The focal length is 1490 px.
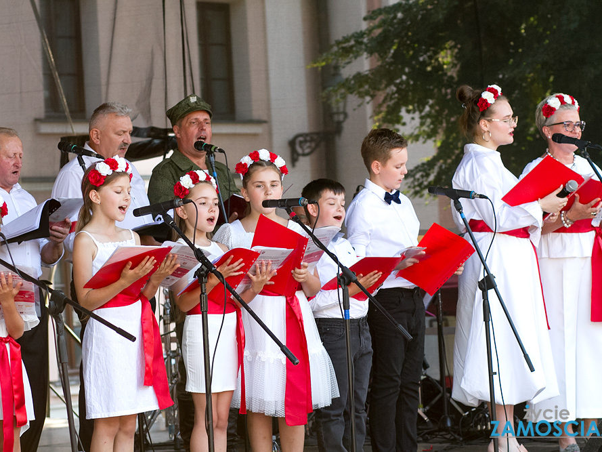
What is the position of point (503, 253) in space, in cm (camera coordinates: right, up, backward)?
(101, -14, -745)

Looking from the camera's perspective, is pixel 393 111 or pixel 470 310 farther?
pixel 393 111

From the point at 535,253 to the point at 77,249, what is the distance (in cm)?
261

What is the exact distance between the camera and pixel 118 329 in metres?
5.40

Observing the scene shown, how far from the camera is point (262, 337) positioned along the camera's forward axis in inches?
260

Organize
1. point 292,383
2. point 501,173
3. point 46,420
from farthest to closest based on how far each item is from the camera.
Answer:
point 46,420
point 501,173
point 292,383

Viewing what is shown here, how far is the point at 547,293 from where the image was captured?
801 centimetres

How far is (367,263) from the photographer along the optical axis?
6.50 meters

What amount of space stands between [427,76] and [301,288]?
4160mm

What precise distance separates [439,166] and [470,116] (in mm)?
2639

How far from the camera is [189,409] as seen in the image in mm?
8336

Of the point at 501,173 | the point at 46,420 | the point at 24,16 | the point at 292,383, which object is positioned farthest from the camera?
the point at 46,420

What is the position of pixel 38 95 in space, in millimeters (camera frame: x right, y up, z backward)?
(-1706, 844, -9694)

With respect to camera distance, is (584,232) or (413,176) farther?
(413,176)

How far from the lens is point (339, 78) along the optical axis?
10.2 metres

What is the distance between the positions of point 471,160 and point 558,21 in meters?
3.12

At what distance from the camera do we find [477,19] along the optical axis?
10.5 metres

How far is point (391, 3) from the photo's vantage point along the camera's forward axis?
10.5 metres

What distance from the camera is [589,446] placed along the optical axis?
19.3ft

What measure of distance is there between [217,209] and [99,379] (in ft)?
3.74

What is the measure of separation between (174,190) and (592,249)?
2.33m

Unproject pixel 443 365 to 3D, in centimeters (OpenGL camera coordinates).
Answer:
(93, -91, -974)
